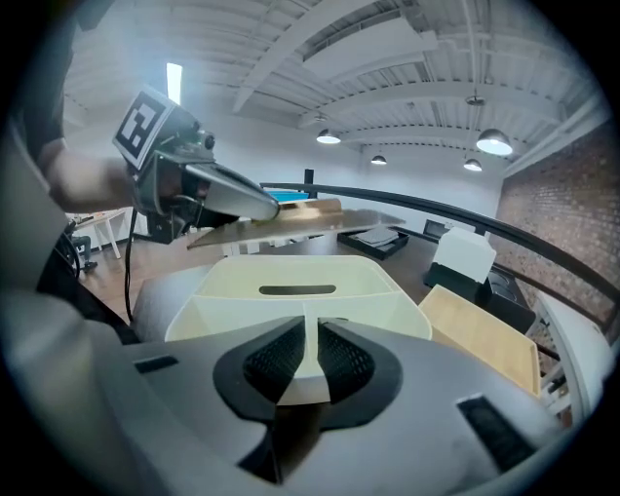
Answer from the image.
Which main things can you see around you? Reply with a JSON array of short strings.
["cream divided bin", "light wooden tray", "white box-shaped object", "black tray with papers", "flat metallic object", "second gripper with a square marker", "hanging lamps", "brick wall"]
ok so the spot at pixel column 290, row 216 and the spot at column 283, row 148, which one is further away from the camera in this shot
the spot at column 283, row 148
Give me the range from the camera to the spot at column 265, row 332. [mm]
80 millimetres
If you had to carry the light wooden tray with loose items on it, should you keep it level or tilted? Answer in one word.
Level
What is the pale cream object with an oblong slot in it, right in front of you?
It's a caddy-style bin with a divider and a handle slot.
